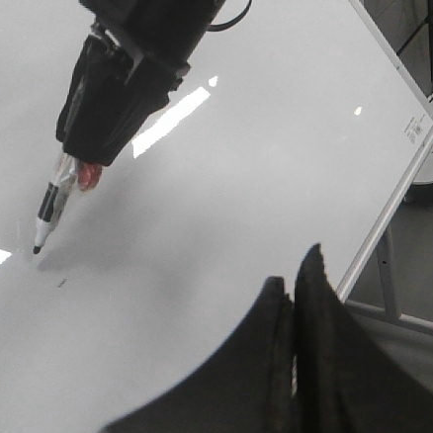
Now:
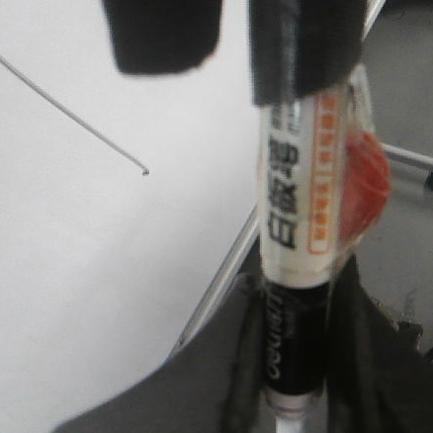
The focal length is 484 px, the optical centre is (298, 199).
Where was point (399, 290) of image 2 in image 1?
out of view
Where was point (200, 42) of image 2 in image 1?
moved
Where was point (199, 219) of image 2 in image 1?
hidden
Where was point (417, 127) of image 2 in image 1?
out of view
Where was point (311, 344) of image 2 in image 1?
moved
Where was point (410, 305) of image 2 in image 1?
out of view
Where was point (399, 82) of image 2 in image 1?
out of view
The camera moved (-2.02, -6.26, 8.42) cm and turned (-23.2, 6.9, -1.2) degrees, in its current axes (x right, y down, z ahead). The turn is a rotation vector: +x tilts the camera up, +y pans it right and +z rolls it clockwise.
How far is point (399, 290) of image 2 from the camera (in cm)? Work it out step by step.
Same point in image 1: out of view, so can't triangulate
Depth by eye: about 113.9 cm
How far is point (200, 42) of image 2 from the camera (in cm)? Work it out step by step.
Same point in image 1: it moved, so can't triangulate
Depth by eye: about 12.1 cm
